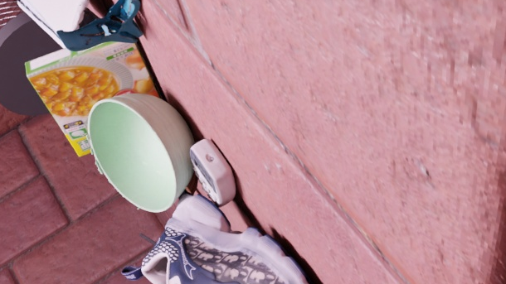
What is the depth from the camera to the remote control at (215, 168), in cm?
85.1
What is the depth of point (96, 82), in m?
0.924
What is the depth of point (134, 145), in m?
0.878
